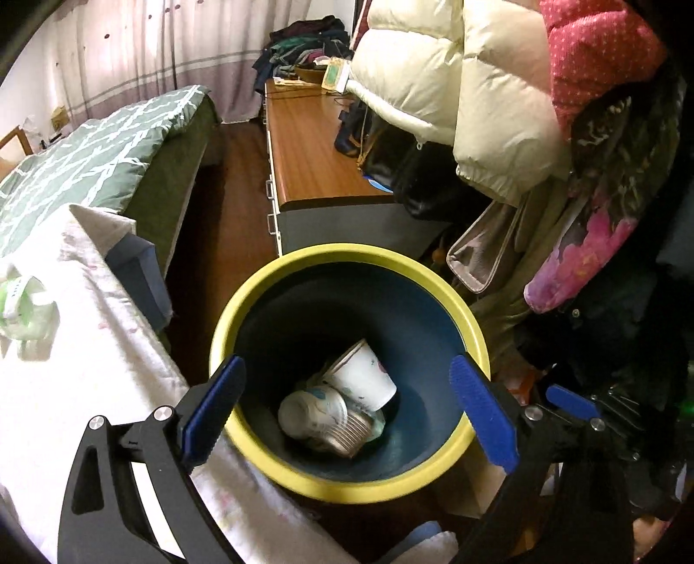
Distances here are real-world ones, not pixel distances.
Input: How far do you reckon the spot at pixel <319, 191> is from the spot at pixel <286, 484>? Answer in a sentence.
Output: I'd say 0.534 m.
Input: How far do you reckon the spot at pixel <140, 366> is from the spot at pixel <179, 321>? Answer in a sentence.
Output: I'd say 0.979 m.
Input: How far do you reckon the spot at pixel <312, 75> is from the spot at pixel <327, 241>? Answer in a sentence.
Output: I'd say 1.343 m.
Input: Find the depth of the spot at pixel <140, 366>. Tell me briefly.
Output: Depth: 0.154 m.
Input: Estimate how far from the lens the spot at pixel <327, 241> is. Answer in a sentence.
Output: The spot at pixel <327, 241> sits about 0.622 m away.
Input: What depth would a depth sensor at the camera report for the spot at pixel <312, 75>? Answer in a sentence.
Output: It's 1.244 m away.
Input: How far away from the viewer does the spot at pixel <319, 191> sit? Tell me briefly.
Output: Approximately 0.552 m.
